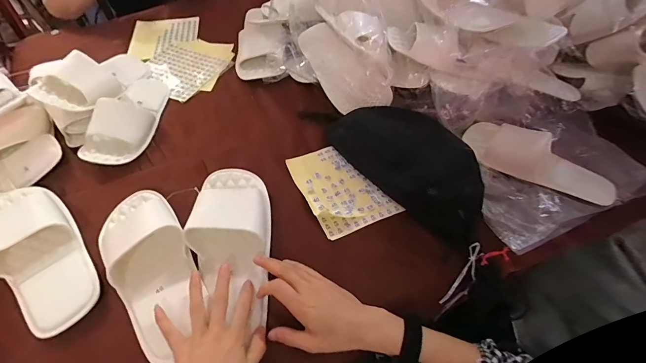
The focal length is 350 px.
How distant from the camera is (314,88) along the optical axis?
27.33 inches

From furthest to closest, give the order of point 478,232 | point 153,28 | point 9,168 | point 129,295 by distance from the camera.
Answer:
point 153,28 > point 9,168 > point 478,232 > point 129,295

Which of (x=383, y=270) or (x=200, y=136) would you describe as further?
(x=200, y=136)

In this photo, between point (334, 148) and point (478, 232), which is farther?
point (334, 148)

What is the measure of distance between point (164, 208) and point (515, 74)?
60.3cm

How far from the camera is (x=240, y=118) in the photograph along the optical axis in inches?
26.77

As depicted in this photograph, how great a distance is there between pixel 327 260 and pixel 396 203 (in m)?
0.144

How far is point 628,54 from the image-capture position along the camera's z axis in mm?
564

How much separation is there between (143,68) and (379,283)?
0.666m

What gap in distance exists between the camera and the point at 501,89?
0.582 metres

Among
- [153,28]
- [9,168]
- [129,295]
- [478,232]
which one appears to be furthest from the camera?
[153,28]

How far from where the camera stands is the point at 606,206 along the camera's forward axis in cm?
51.4

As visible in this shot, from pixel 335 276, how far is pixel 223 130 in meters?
0.365

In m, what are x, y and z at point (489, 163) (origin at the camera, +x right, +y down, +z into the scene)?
(0.273, -0.030, 0.569)

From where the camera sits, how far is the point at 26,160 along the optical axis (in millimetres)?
581

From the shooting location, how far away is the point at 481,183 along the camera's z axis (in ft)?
1.681

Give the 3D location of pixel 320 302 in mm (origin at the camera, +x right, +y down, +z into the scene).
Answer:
(-3, 145, 414)

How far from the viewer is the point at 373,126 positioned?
0.563m

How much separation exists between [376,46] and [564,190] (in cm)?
37.7

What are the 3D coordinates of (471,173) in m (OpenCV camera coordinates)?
(0.218, -0.011, 0.507)

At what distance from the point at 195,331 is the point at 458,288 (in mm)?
342

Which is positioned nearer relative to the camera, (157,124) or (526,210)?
(526,210)

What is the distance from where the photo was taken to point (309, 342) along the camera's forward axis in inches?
16.10
